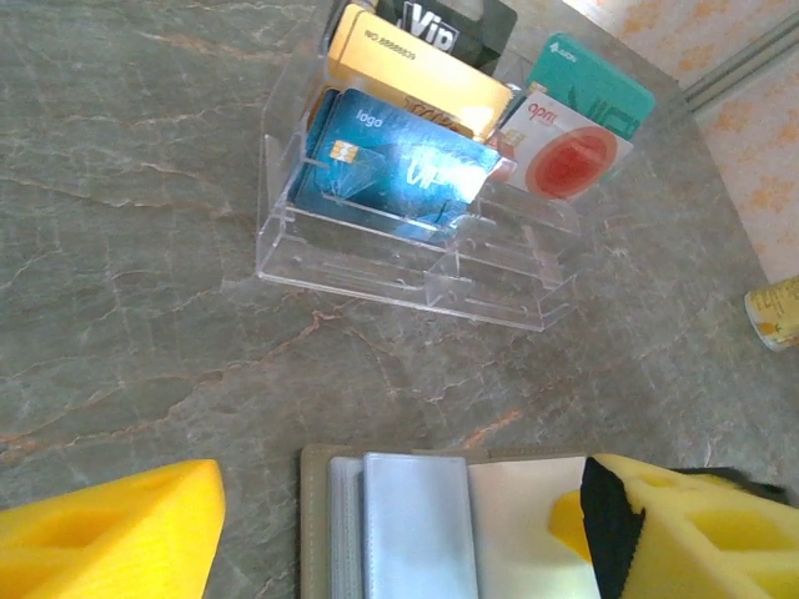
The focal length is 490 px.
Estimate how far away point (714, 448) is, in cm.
40.0
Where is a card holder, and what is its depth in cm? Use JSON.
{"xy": [417, 511], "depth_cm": 21.7}
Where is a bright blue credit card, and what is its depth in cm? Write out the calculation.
Pixel: (390, 161)
Edges: (374, 227), (421, 118)
Span in the image = √((421 − 374)² + (227 − 118)²) = 119 px
True span ≈ 5.7 cm
Distance from the camera = focal length × true span ÷ span in the image = 490 × 5.7 ÷ 119 = 23.5 cm
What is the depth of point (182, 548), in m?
0.081
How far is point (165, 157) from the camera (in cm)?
22.6
